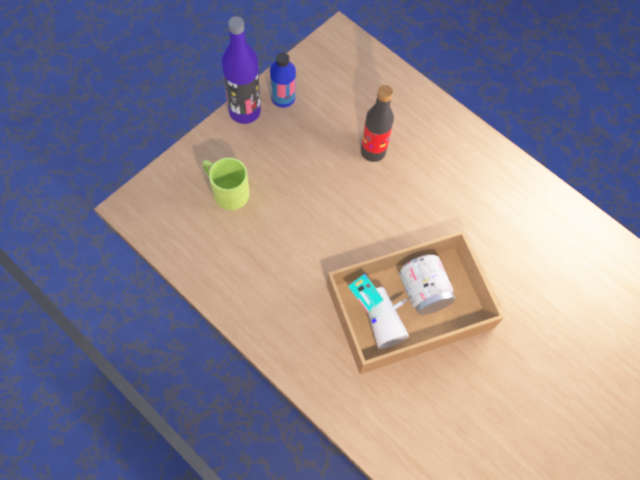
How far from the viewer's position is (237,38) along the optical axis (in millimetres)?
1429

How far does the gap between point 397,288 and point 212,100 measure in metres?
1.35

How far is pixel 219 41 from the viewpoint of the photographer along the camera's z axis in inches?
106.22

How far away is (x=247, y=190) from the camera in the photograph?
1.55 meters

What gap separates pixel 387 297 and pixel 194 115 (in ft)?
4.51

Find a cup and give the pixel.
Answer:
[387,323]

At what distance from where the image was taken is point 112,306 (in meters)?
2.25

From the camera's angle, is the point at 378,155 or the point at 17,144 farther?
the point at 17,144

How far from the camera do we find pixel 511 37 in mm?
2761

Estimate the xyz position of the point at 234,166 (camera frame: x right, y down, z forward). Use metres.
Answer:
(-0.185, -0.159, 1.548)

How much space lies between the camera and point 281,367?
1.43 meters

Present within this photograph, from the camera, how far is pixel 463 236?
1486 millimetres

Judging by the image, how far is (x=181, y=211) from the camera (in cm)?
156.8

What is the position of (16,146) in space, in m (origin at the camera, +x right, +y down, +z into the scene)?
(-1.052, -0.324, 2.477)

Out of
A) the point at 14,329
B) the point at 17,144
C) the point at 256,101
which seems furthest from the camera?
the point at 17,144

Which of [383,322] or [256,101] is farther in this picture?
[256,101]

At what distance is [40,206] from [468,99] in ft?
5.10

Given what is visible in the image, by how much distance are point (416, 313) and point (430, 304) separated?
79 millimetres

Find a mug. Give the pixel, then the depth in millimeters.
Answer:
(228, 178), 1598 millimeters
